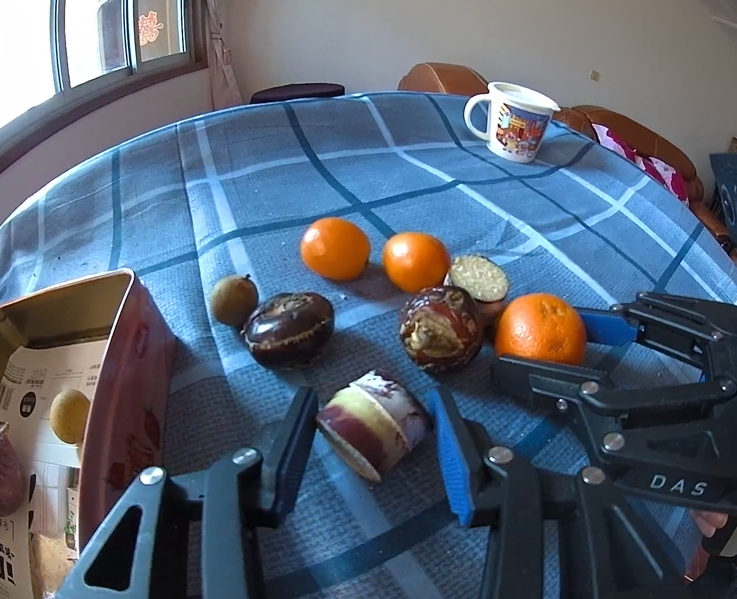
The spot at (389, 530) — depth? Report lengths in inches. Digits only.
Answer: 3.7
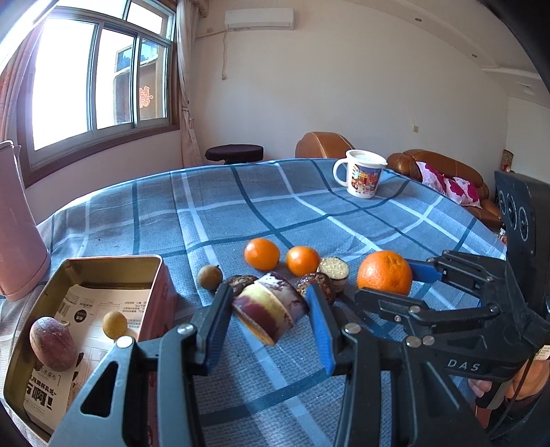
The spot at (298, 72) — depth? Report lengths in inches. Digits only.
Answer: 72.6
